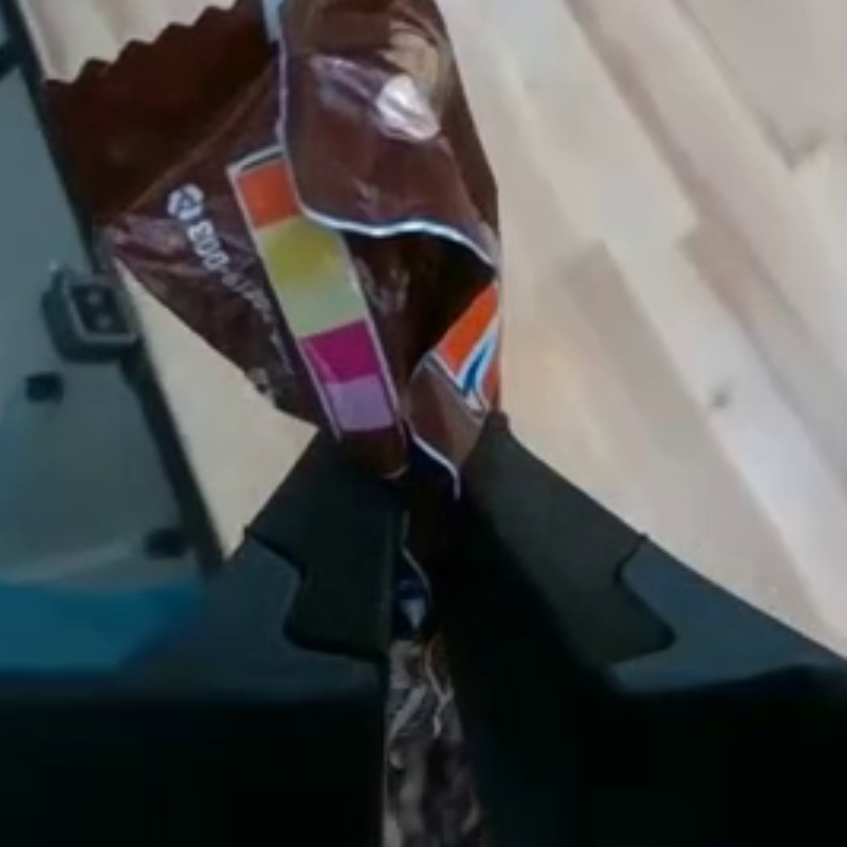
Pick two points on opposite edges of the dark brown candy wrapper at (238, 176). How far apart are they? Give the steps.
True size ≈ 3.8 cm
Edge pixels: (71, 184), (486, 165)
Size in the image = sqrt((486 - 71)^2 + (184 - 165)^2) = 415 px
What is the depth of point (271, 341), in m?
0.089
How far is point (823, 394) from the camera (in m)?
0.433
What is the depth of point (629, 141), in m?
0.491
